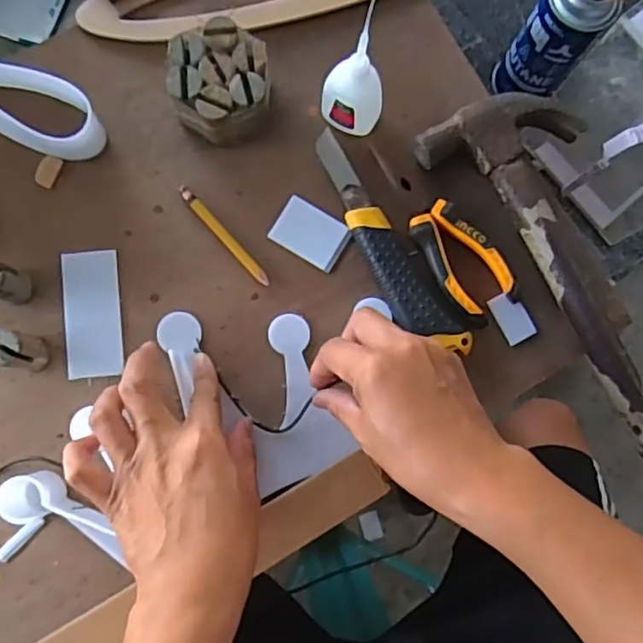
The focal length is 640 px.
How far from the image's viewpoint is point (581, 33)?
57.0cm

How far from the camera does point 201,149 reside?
494mm

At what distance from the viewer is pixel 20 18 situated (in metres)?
0.518

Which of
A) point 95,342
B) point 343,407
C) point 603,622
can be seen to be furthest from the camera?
point 95,342

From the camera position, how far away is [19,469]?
0.458 meters

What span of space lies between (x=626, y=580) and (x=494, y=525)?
7.0 cm

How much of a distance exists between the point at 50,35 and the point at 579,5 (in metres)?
0.444

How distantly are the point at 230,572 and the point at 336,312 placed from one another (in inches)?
7.93

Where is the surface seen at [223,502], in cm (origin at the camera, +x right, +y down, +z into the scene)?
(-5.7, 10.6, 37.5)

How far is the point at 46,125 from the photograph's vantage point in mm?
460

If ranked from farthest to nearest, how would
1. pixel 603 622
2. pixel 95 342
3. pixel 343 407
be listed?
pixel 95 342 → pixel 343 407 → pixel 603 622

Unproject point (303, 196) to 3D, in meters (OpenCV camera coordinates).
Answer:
(-0.014, -0.096, 0.492)

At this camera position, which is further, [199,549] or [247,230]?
[247,230]

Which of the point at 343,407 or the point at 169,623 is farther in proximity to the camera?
the point at 343,407

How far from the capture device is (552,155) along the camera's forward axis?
682 mm

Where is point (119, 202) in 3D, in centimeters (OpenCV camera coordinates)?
(-15.2, -9.0, 49.0)

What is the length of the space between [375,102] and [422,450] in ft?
0.846

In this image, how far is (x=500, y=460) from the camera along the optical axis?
0.359 metres

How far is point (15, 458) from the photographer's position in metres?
0.458

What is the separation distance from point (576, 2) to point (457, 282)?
0.287 metres

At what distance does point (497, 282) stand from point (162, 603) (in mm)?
315

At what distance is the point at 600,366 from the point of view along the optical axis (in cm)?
46.5
